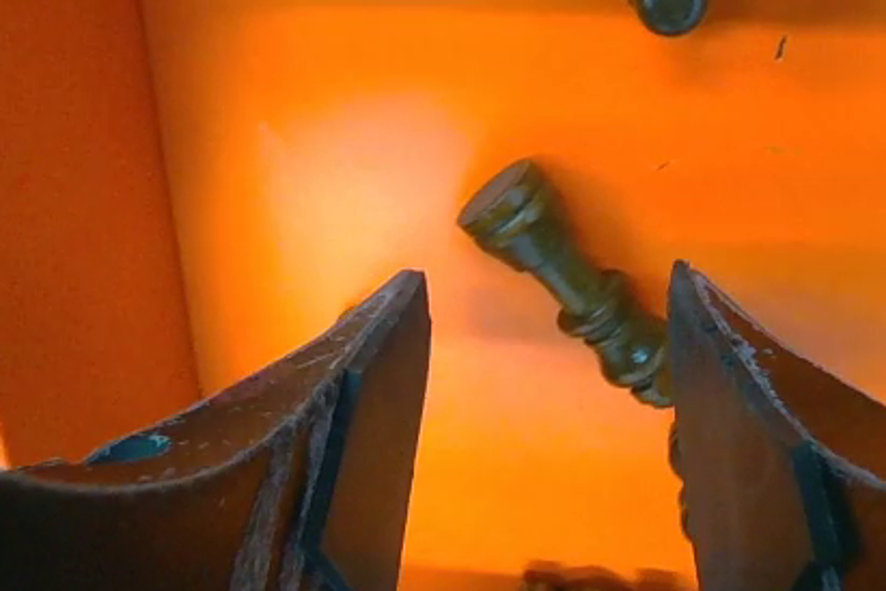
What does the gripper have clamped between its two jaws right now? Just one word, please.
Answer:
Nothing
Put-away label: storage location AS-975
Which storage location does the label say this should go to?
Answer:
AS-975
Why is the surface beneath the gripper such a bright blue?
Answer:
It's orange, not blue.
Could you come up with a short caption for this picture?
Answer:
Gripper reaching toward a fallen chess piece
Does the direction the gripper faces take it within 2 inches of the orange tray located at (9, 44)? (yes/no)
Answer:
No.
